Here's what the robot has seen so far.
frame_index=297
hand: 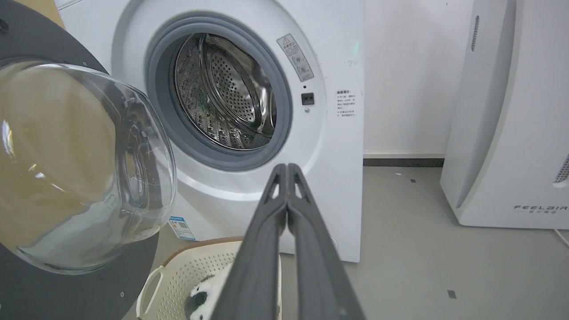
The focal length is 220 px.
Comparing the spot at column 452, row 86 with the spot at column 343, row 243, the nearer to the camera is the spot at column 343, row 243.
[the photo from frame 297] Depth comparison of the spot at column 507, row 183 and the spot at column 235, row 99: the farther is the spot at column 235, row 99.
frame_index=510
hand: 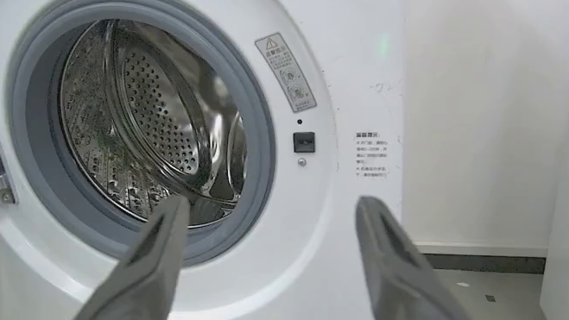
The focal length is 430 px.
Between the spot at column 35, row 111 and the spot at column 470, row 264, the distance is 935 mm.
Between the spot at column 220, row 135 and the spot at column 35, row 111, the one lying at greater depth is the spot at column 220, row 135.
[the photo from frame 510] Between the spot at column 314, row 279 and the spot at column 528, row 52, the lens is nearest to the spot at column 314, row 279.
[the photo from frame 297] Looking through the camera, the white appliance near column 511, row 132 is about 463 mm away.
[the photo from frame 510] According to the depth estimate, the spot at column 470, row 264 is 995 mm from the camera.
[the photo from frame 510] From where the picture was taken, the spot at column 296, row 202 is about 473 mm away.
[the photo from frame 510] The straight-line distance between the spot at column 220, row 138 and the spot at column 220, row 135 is 6 mm.
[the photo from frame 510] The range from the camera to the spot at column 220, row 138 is 875 mm.
